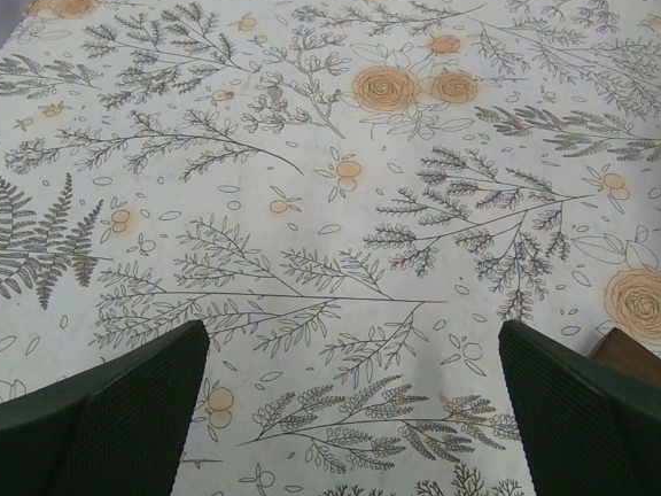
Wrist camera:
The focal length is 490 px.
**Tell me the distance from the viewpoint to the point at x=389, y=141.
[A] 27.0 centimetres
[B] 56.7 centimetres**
[A] 27.0 centimetres

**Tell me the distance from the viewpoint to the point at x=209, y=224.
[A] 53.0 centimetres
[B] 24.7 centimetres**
[B] 24.7 centimetres

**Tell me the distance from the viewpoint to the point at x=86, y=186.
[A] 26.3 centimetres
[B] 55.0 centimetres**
[A] 26.3 centimetres

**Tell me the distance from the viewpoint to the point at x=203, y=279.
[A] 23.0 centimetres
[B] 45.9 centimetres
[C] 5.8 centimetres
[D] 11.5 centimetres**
[A] 23.0 centimetres

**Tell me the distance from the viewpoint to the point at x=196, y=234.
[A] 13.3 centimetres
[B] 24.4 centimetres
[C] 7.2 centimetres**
[B] 24.4 centimetres

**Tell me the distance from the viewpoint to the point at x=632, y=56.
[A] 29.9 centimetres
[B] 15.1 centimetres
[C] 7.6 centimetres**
[A] 29.9 centimetres

